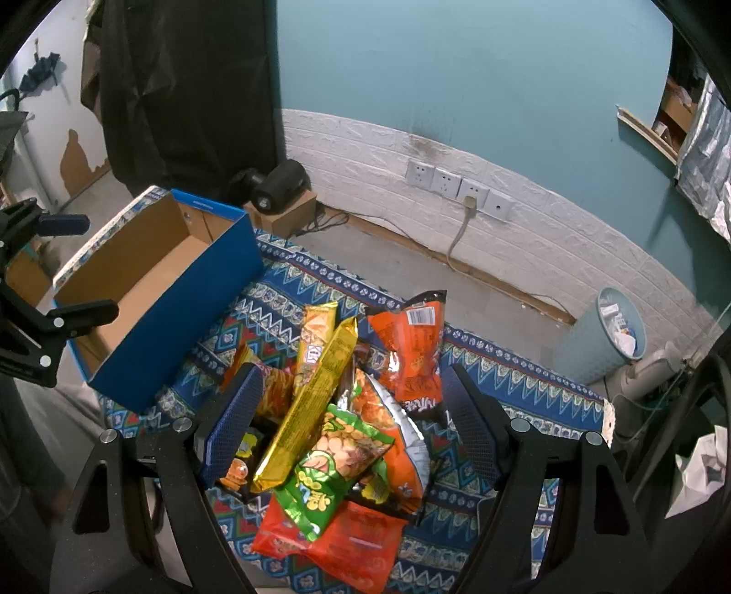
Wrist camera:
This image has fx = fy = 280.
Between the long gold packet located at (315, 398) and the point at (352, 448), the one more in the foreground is the point at (352, 448).
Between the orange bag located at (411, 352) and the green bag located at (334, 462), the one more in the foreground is the green bag.
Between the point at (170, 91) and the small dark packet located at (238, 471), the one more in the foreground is the small dark packet located at (238, 471).
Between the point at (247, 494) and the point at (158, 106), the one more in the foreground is the point at (247, 494).
